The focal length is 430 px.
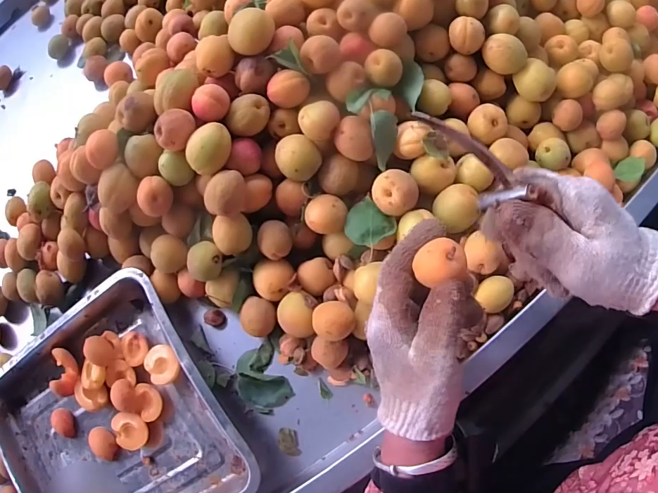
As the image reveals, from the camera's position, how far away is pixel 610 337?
49.2 cm

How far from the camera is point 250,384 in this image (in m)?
0.425

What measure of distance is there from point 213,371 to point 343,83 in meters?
0.315

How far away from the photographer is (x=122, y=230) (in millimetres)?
429

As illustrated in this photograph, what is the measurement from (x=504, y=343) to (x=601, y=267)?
177 mm

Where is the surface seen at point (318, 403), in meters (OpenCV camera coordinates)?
(-0.017, 0.156, 0.414)

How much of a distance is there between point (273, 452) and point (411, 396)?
0.730 feet

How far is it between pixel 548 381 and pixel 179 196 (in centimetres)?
55.7

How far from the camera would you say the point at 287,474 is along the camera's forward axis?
1.341ft

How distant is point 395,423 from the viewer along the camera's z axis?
27.7 centimetres

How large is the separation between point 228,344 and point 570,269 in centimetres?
34.4

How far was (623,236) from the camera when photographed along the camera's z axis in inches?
7.90

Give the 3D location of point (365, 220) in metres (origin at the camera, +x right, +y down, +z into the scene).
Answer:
(0.033, -0.023, 0.393)

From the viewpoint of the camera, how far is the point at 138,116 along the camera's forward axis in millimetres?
393

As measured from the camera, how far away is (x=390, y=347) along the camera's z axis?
0.897 feet

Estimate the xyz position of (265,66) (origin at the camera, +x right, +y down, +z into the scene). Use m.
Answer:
(-0.067, -0.166, 0.386)

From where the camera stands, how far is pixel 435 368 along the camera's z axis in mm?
254
